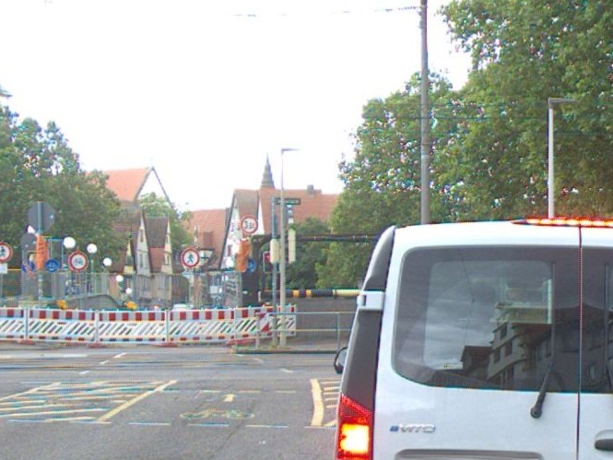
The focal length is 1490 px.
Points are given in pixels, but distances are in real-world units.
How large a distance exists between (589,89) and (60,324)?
17.6 metres

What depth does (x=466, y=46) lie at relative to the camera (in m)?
45.1

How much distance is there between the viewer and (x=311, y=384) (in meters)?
25.7

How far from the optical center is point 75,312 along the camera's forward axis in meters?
46.8

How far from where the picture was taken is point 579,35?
4258cm

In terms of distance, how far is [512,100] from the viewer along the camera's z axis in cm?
4524

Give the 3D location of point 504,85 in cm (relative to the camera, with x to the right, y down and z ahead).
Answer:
(583, -407, 4385)

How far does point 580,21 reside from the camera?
41750 mm

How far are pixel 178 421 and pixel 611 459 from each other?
1360 cm

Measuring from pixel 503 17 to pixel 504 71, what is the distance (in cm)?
200

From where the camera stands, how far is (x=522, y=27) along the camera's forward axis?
45.1m

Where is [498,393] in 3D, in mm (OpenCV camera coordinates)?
(697, 566, 5382)

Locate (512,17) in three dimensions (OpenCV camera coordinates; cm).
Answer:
(616, -603, 4445)

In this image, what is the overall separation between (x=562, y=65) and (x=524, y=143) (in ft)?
8.24

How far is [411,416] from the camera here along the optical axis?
5.38 meters

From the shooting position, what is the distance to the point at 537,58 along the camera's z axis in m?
51.5
